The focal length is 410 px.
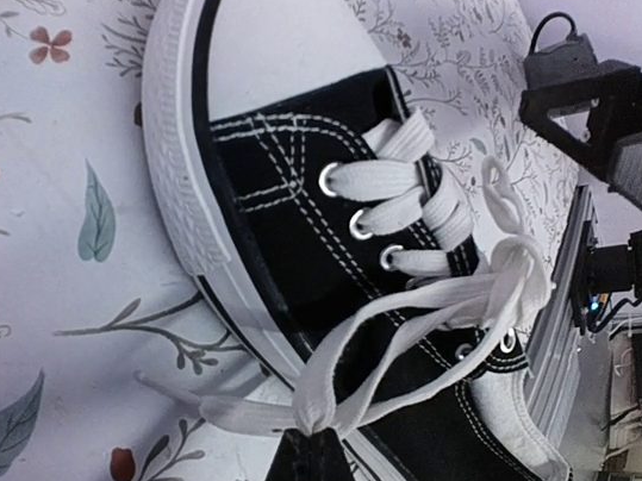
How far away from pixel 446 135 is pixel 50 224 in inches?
8.40

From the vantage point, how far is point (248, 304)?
102mm

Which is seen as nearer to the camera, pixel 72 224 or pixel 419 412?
pixel 72 224

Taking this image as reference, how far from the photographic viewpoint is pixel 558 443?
0.346 meters

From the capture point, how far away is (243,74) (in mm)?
91

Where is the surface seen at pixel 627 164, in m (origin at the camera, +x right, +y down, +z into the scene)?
(0.105, -0.026, 0.111)

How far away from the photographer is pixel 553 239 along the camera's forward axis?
0.378 m

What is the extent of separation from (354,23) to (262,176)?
0.200 ft

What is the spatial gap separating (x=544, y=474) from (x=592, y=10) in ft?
2.100

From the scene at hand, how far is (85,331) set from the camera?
90 millimetres

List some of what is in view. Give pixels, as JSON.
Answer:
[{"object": "white lace", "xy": [432, 316]}]

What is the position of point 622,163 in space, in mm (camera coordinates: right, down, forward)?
(103, -26, 112)

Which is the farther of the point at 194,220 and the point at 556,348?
the point at 556,348

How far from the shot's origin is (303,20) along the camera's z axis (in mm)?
99

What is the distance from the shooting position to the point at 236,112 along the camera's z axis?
9.1 cm

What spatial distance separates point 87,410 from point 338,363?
7.0 centimetres

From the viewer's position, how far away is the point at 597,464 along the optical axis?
0.561 metres

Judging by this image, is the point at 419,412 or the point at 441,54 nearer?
the point at 419,412
